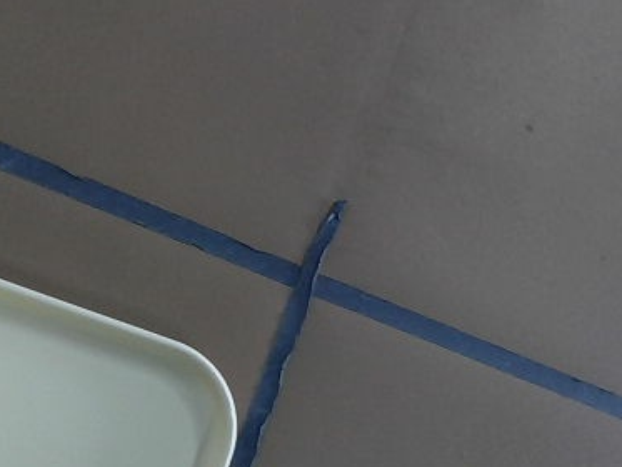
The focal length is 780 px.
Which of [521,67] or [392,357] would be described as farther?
[521,67]

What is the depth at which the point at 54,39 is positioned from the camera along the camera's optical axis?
31.6cm

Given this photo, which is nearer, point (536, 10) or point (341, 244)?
point (341, 244)

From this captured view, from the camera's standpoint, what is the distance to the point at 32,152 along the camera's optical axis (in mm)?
305

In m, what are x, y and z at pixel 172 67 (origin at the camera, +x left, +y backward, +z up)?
(0.057, -0.328, 0.068)

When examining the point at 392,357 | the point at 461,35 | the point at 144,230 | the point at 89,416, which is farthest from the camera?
the point at 461,35

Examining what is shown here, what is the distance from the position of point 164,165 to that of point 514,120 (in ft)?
0.55

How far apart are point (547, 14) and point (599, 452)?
0.703 ft

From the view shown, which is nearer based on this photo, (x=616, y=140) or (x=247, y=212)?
(x=247, y=212)

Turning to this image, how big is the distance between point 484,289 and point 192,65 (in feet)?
0.53

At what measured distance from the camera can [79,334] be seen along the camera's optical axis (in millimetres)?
293

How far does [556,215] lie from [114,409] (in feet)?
0.72

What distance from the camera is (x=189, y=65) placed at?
33.0cm

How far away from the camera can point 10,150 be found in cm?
30.3

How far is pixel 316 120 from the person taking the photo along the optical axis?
34.2 cm

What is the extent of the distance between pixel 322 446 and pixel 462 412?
0.07m

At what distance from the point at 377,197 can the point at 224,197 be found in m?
0.07

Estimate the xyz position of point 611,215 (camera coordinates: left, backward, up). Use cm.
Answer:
(-14.7, -37.8, 0.9)

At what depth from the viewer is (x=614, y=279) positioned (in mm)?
372

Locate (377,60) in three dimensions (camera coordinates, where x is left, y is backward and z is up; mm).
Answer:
(-30, -356, 78)

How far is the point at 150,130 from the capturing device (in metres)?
0.32

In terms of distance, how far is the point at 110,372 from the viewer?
0.29m

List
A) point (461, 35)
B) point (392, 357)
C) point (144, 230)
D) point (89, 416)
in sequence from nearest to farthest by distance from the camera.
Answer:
1. point (89, 416)
2. point (144, 230)
3. point (392, 357)
4. point (461, 35)
